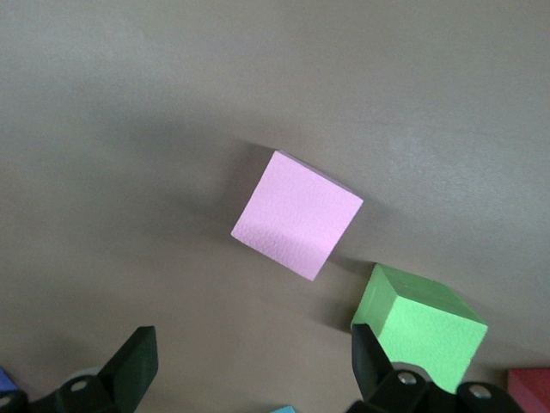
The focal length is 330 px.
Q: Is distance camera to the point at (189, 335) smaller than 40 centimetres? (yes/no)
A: yes
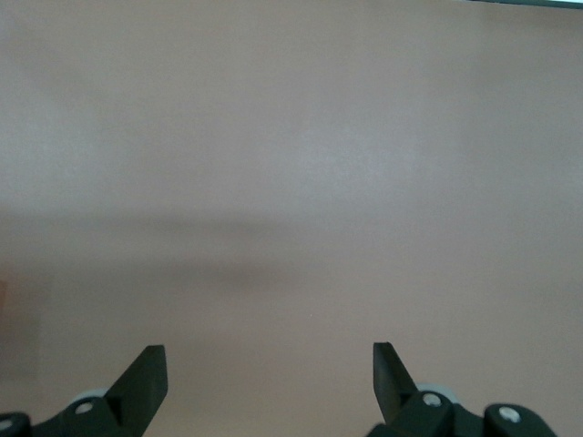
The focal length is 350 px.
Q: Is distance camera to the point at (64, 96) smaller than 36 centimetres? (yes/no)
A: no
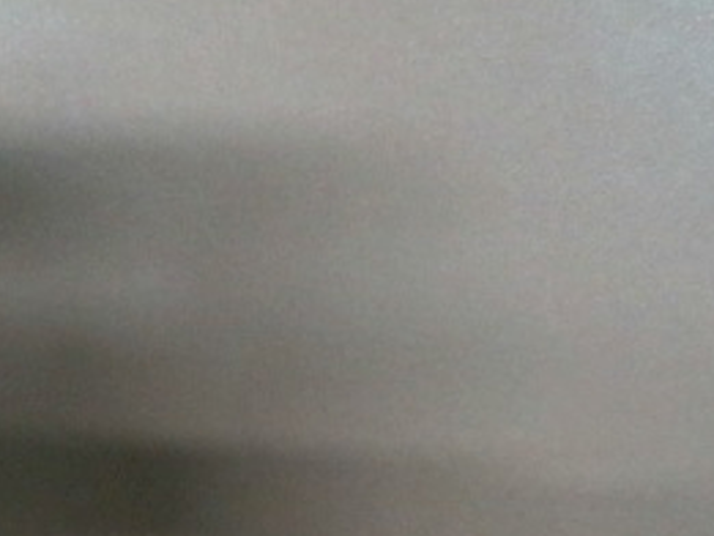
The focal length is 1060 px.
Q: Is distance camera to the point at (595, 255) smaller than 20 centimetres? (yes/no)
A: no
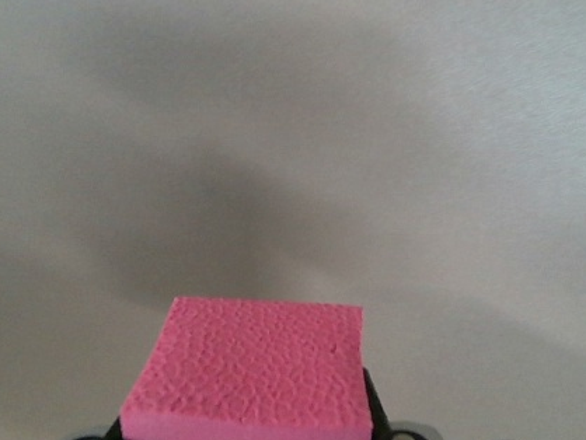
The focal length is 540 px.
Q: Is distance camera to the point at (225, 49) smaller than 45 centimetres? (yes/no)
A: yes
